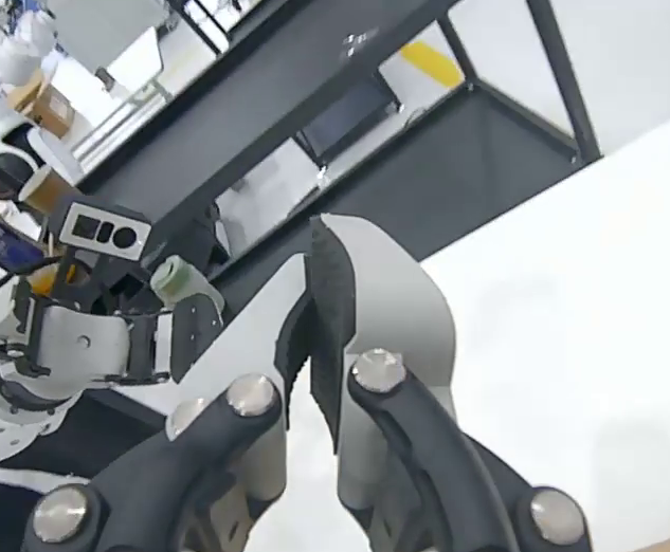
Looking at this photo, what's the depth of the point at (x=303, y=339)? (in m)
Looks like 0.107 meters.

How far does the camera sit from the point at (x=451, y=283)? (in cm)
Approximately 49.4 centimeters.

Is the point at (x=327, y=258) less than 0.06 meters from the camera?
No

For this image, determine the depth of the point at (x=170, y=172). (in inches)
25.9 inches from the camera.

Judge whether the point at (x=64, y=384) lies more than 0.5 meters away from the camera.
No

